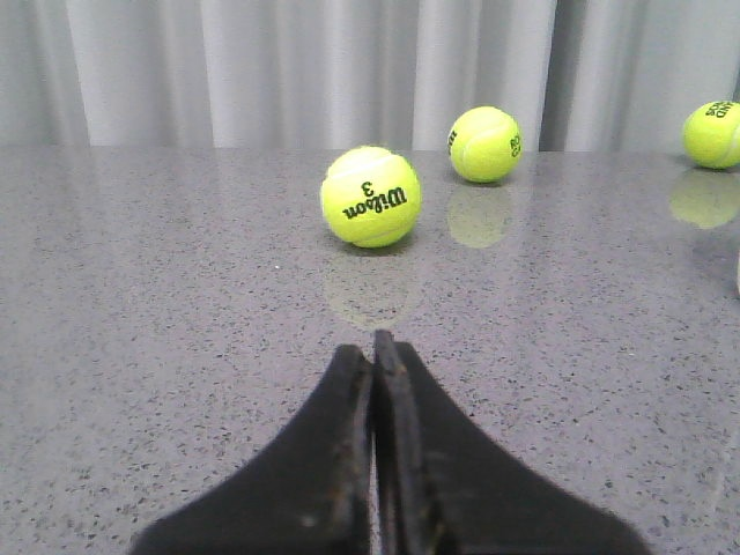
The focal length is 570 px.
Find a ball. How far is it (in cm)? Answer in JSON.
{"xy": [371, 187], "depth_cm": 36.0}
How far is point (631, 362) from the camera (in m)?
0.269
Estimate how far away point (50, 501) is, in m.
0.196
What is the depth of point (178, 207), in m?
0.475
